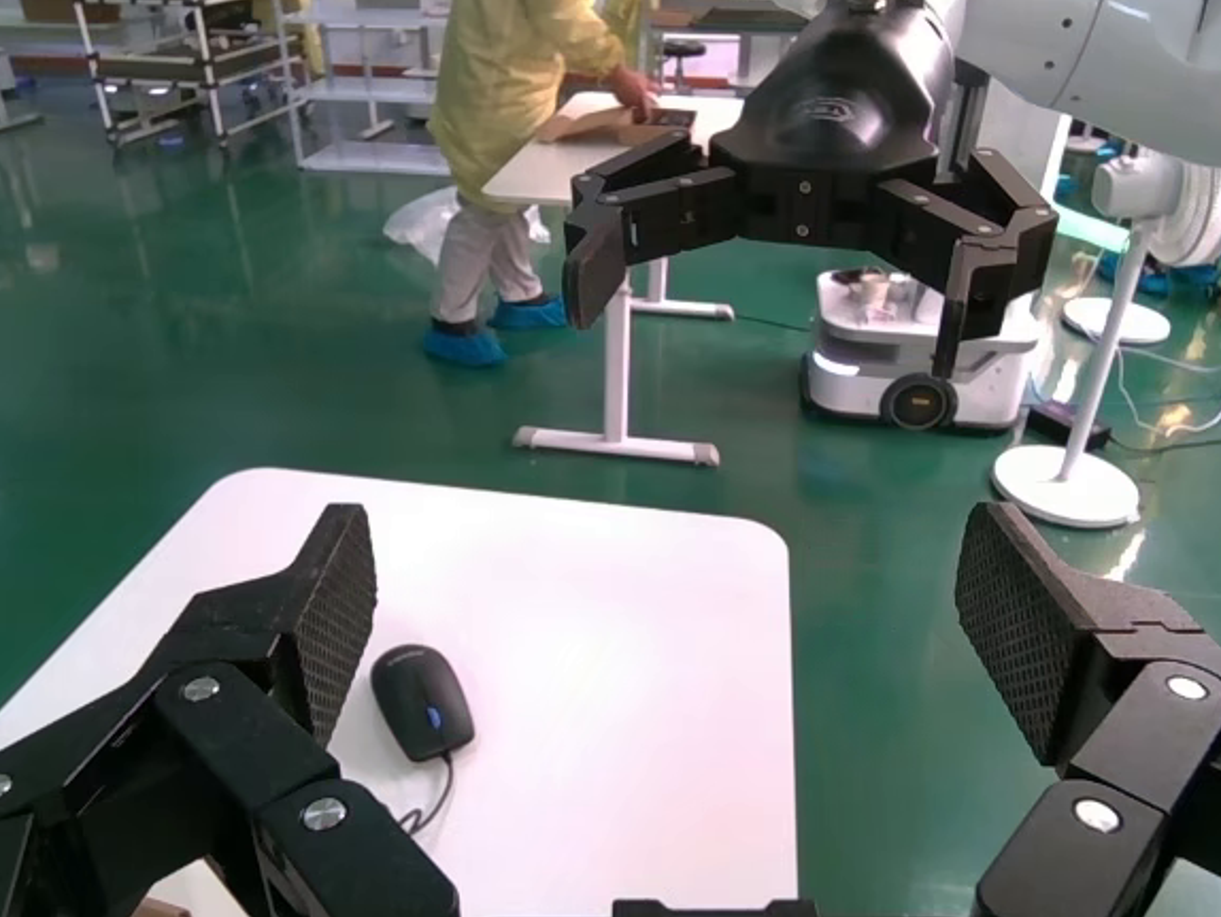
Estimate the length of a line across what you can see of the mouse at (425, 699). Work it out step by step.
True size ≈ 6.0 cm
Edges: (385, 720), (459, 683)
Apparent size = sqrt((459 - 385)^2 + (720 - 683)^2) = 83 px
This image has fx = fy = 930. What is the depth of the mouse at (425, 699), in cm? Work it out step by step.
Depth = focal length * true size / apparent size = 930 * 6.0 / 83 = 67.2 cm
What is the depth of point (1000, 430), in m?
2.80
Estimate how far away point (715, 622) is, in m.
0.81
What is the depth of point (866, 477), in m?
2.56
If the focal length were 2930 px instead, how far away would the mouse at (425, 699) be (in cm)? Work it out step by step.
Depth = focal length * true size / apparent size = 2930 * 6.0 / 83 = 211.8 cm
